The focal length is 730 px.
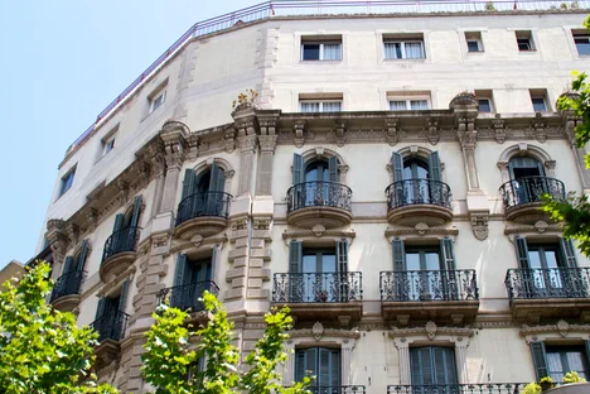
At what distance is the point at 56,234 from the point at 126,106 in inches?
245

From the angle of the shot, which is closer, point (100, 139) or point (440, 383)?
point (440, 383)

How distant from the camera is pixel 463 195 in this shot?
2137cm

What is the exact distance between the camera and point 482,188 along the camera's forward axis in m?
21.5

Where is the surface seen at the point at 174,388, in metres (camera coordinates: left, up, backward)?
(2.14, -3.40, -12.95)

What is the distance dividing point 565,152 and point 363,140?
246 inches

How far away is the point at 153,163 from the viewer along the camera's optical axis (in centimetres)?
2458

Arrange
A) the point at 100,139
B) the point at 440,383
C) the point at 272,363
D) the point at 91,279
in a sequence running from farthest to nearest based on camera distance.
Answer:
the point at 100,139 → the point at 91,279 → the point at 440,383 → the point at 272,363

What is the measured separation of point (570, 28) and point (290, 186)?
12.3m

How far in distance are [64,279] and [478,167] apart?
14508 millimetres

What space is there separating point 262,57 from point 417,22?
5892 mm

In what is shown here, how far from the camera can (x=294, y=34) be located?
26.7 m

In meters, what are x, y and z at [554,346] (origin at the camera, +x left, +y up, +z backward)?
(-6.55, -3.78, -18.06)

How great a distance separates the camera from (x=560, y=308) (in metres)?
18.1

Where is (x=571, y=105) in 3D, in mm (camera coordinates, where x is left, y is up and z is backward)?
(-5627, 1860, -14608)

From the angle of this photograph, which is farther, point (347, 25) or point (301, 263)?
point (347, 25)

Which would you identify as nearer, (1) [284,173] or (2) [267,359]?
(2) [267,359]

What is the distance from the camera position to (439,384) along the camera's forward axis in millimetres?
17178

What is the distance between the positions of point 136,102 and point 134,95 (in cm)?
69

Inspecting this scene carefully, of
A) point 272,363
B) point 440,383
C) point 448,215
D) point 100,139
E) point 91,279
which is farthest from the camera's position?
point 100,139

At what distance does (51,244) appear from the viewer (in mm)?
28269

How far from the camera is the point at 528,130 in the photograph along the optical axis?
2282 cm

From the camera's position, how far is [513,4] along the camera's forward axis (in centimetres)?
2770
